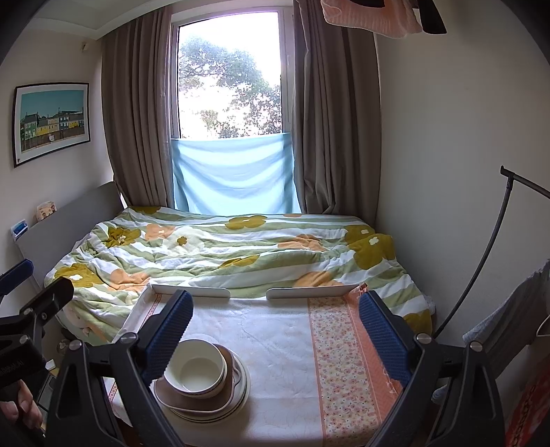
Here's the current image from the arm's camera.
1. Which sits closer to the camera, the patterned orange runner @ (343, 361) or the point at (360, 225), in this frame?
patterned orange runner @ (343, 361)
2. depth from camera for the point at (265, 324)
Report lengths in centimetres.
49.6
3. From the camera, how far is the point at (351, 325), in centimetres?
47.6
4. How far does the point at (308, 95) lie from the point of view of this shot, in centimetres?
125.8
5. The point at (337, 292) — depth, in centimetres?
57.0
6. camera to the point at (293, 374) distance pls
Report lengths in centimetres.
36.4
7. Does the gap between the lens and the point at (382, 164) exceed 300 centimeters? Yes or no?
No
